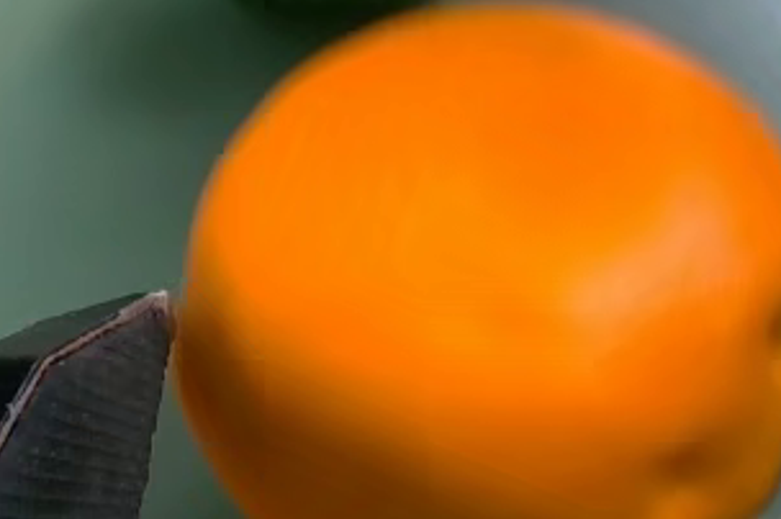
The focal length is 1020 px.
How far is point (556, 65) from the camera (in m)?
0.10
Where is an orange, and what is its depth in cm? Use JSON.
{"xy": [499, 358], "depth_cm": 8.4}
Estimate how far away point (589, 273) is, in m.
0.09
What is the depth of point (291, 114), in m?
0.10
